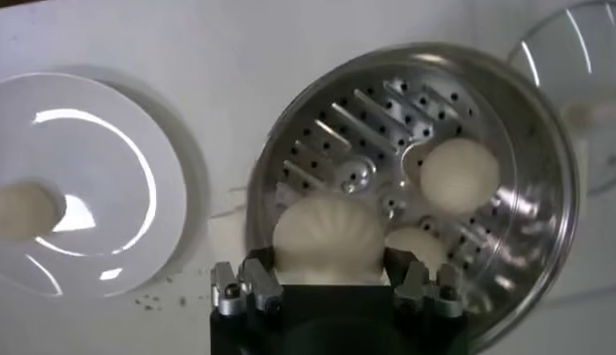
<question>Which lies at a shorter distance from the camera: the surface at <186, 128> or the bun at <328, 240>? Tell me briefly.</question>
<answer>The bun at <328, 240> is closer to the camera.</answer>
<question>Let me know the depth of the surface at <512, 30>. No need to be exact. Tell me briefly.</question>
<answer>It's roughly 46 cm from the lens.</answer>
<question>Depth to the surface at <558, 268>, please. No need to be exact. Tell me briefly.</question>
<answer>30 cm, roughly.</answer>
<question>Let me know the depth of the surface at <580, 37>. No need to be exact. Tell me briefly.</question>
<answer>It's about 47 cm away.</answer>
